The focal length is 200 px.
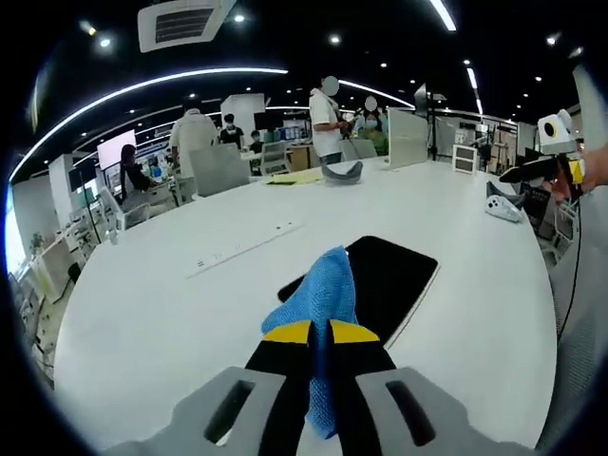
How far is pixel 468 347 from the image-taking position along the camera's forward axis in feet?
0.49

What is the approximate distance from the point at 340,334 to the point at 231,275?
10.92 inches

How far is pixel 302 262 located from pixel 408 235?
22.6cm

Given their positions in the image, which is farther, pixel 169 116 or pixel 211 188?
pixel 169 116

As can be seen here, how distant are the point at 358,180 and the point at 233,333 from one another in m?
0.76

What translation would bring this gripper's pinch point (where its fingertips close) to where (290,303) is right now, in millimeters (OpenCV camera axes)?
(-15, 0, 11)

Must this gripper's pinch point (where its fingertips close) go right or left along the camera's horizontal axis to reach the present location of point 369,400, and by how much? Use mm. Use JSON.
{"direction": "right", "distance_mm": 19}

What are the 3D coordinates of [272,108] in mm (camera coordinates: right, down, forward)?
(-1408, -4098, 5622)

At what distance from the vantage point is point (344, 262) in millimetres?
152

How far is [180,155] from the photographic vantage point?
63.77 inches

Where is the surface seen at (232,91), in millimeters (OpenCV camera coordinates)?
(-2429, -4151, 4459)

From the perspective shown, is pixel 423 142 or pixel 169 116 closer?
pixel 423 142

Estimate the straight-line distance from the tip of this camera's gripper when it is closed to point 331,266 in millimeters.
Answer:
37

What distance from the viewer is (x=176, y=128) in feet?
4.90

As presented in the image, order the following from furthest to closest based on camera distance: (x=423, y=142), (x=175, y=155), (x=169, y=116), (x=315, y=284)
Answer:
(x=169, y=116)
(x=175, y=155)
(x=423, y=142)
(x=315, y=284)

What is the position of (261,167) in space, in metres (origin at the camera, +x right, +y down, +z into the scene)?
(-0.813, -0.997, 2.894)

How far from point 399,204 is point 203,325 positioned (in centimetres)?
55.9

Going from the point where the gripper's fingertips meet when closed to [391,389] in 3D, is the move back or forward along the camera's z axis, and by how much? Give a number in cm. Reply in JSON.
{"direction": "back", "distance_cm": 7.4}

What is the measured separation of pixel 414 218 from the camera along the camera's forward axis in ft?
1.50

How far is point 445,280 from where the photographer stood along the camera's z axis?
25.7 cm

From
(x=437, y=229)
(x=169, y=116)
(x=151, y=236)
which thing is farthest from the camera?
(x=169, y=116)

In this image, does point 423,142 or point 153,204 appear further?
point 153,204

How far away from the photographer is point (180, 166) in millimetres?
1747

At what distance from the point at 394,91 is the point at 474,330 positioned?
22.098 feet

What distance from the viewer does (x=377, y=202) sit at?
57.3 centimetres

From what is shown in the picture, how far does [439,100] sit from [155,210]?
7185 mm

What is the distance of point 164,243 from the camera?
1.457 feet
